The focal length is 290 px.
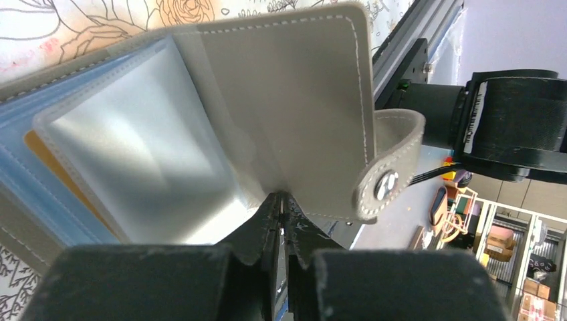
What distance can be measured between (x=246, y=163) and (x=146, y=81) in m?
0.056

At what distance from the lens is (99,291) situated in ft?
0.102

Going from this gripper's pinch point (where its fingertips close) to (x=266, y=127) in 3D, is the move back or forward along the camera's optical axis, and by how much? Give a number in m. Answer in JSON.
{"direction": "back", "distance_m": 0.031}

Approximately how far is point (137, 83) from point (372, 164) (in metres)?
0.089

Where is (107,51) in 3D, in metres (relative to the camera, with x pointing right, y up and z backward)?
(-0.063, 0.040, -0.101)

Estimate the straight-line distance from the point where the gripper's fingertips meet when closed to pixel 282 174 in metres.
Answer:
0.021

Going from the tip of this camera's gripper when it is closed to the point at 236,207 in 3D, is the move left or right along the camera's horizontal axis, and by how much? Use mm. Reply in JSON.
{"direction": "left", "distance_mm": 24}

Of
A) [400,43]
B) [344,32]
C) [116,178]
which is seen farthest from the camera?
[400,43]

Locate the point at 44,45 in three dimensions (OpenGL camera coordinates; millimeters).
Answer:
(-75, 37, -88)

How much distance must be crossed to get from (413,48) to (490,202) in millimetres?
4287

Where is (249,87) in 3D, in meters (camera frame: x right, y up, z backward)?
(-0.013, 0.029, -0.109)

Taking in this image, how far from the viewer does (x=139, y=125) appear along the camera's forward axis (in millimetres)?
108

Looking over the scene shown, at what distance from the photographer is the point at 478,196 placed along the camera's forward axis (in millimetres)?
3932

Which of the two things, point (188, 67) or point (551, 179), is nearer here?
point (188, 67)

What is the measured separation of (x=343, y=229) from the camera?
0.282 metres

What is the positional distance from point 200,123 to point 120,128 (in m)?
0.034

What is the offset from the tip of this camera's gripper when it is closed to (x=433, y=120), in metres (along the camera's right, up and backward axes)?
(0.142, 0.059, -0.119)

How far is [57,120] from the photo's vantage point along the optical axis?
88 mm

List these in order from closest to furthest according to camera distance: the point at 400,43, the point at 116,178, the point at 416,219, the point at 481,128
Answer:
1. the point at 116,178
2. the point at 481,128
3. the point at 400,43
4. the point at 416,219

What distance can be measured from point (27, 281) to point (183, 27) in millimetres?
106

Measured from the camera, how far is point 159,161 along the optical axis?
11.7cm

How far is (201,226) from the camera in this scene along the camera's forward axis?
14.5 cm

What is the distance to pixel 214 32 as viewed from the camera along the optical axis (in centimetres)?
10.2

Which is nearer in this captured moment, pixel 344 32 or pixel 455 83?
pixel 344 32

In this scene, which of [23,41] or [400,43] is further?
[400,43]

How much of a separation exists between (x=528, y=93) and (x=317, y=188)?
197 millimetres

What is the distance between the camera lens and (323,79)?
0.311 ft
